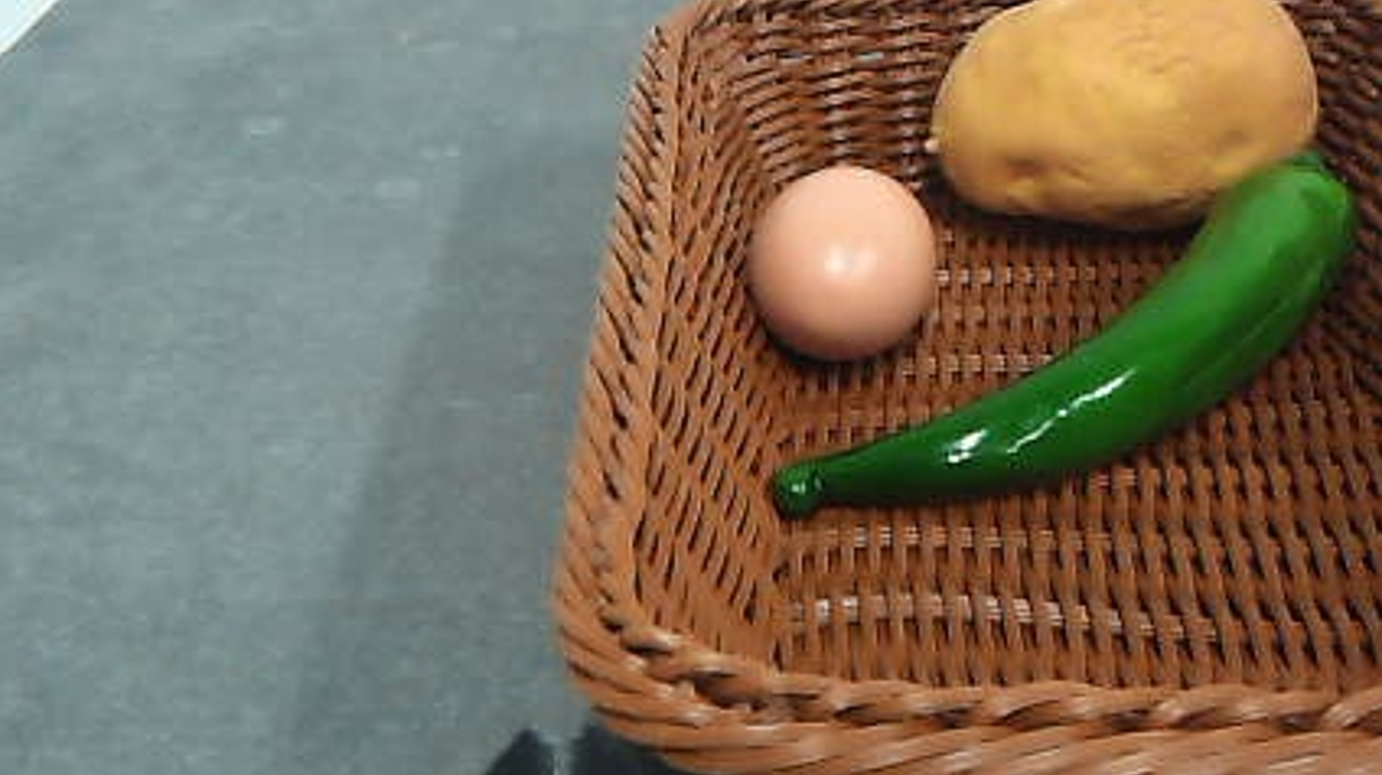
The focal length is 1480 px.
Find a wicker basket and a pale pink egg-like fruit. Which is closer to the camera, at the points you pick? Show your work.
Wicker basket: at (1266, 652), depth ~ 27.1 cm
Pale pink egg-like fruit: at (845, 239), depth ~ 33.3 cm
Comparison: 27.1 < 33.3
Closer to the camera: wicker basket
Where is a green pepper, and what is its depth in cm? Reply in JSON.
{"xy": [1249, 278], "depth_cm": 31.9}
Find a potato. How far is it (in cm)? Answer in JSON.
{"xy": [1129, 92], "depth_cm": 35.4}
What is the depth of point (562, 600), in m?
0.222
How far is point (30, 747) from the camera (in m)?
0.290
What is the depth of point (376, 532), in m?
0.337
